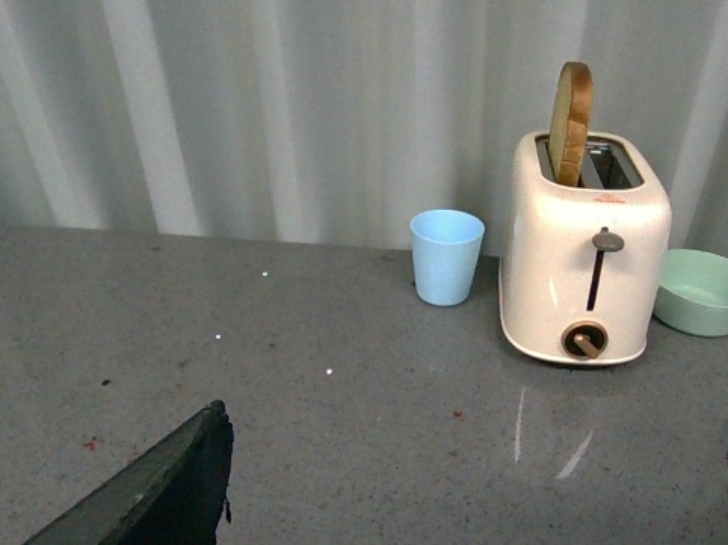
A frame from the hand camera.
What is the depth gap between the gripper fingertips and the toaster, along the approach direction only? 368 mm forward.
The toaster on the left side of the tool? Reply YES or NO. NO
